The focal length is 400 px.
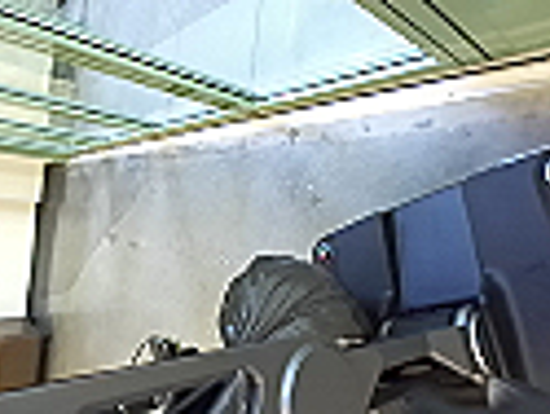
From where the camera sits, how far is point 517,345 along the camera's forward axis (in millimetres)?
613

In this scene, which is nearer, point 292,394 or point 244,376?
point 244,376

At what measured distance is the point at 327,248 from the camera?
0.995 meters

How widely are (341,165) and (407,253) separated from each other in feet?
1.709

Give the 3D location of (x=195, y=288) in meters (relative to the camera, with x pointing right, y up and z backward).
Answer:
(-0.373, -0.389, -1.933)

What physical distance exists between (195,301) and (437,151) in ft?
4.412

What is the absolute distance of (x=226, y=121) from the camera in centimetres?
177.7

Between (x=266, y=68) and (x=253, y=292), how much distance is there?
3.902 feet

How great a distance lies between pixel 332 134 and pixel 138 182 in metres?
1.592

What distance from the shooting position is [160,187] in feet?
7.620

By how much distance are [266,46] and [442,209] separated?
1.185 m

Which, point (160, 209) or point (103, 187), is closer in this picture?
point (160, 209)

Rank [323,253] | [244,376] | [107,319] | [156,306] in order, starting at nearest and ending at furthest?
[244,376], [323,253], [156,306], [107,319]

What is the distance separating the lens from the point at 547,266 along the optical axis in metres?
0.594

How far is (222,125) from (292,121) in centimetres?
44.8

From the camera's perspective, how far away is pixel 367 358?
1.460 feet

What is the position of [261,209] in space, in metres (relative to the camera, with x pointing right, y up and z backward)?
(-0.050, -0.009, -1.606)

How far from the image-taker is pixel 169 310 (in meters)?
2.114

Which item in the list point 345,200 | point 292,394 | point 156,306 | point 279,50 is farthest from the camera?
point 156,306

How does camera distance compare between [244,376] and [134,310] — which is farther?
[134,310]

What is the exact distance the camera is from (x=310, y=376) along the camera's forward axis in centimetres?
36.7

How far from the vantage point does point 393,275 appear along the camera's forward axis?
85.3cm

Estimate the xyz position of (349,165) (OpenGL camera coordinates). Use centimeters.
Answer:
(24.3, 13.6, -127.0)
